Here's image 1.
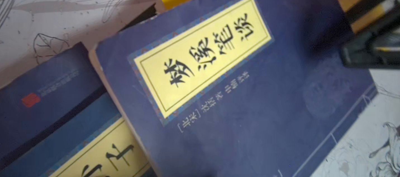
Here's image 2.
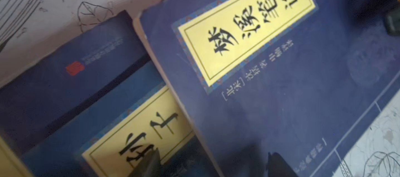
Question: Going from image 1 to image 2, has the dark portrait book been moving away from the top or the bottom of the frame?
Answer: the bottom

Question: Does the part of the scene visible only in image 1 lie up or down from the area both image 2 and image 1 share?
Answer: up

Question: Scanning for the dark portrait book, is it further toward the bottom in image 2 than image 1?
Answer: no

